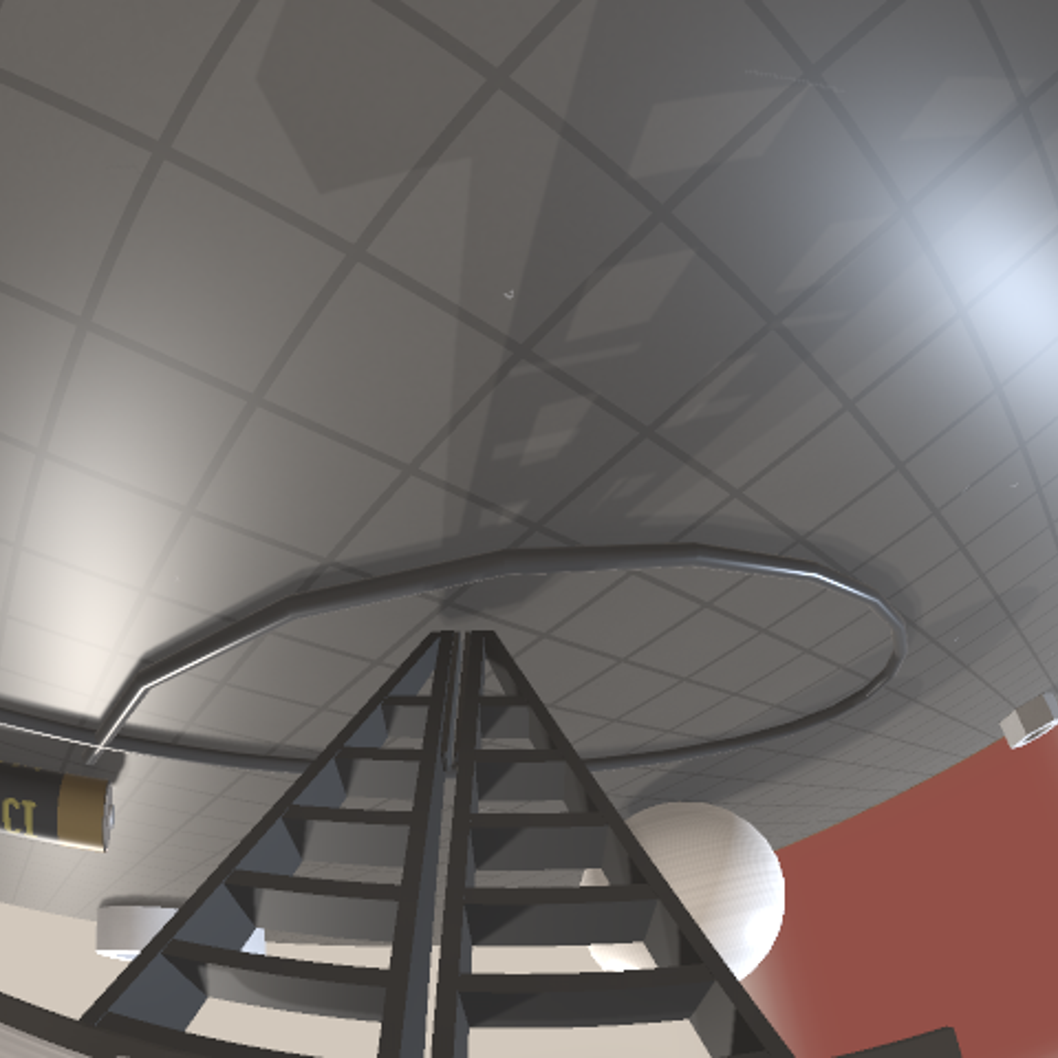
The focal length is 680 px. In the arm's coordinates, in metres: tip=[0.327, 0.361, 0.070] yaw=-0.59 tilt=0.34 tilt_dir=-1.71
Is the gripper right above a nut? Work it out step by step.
Nut: pixel (1032, 719)
Where the gripper would land: (461, 625)
Gap right in the image ≈ 0.231 m
Gap up in the image ≈ -0.144 m
Image right, in the arm's axes = (cos(yaw), sin(yaw)) = (cos(-0.59), sin(-0.59)) = (0.831, -0.556)
Image up, in the arm's axes = (-sin(yaw), cos(yaw)) = (0.556, 0.831)
Move = gap right × image right + gap up × image up = 0.231 × (0.831, -0.556) + (-0.144) × (0.556, 0.831) = (0.112, -0.248) m
Target = tip + move = (0.327, 0.361) + (0.112, -0.248) = (0.439, 0.113) m
Distance to move = √(0.112² + (-0.248)²) = 0.272 m
Lined up (within 0.02 m)? 0.272 ≥ 0.02, so no
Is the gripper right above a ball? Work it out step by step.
Ball: pixel (706, 882)
Where the gripper would land: (461, 625)
Gap right in the image ≈ 0.054 m
Gap up in the image ≈ -0.101 m
Image right, in the arm's axes = (cos(yaw), sin(yaw)) = (cos(-0.59), sin(-0.59)) = (0.831, -0.556)
Image up, in the arm's axes = (-sin(yaw), cos(yaw)) = (0.556, 0.831)
Move = gap right × image right + gap up × image up = 0.054 × (0.831, -0.556) + (-0.101) × (0.556, 0.831) = (-0.011, -0.114) m
Target = tip + move = (0.327, 0.361) + (-0.011, -0.114) = (0.316, 0.247) m
Distance to move = √((-0.011)² + (-0.114)²) = 0.115 m
Lined up (within 0.02 m)? 0.115 ≥ 0.02, so no
